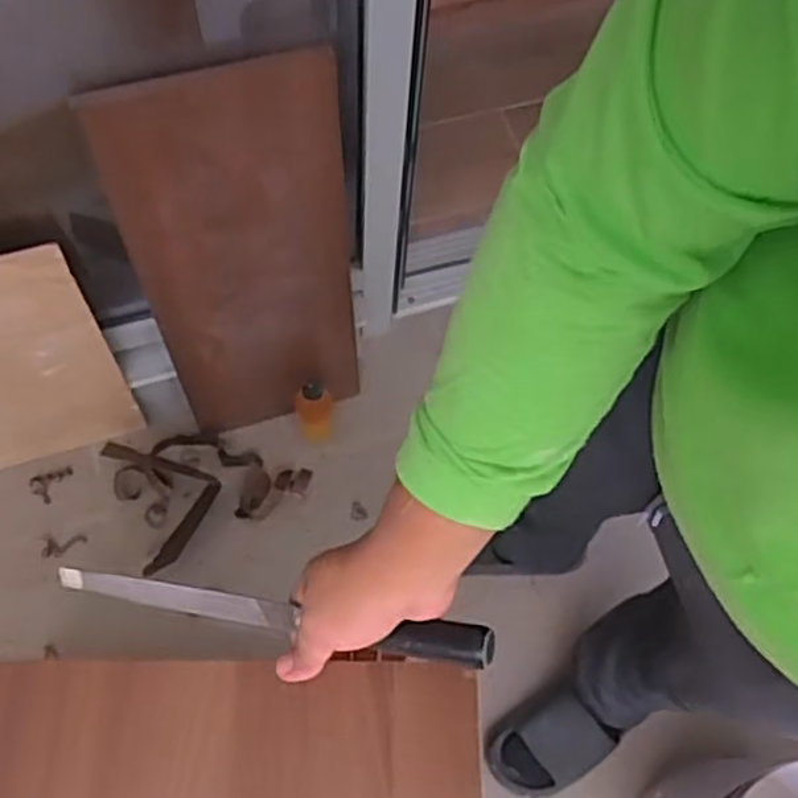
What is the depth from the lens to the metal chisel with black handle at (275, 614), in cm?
55.5
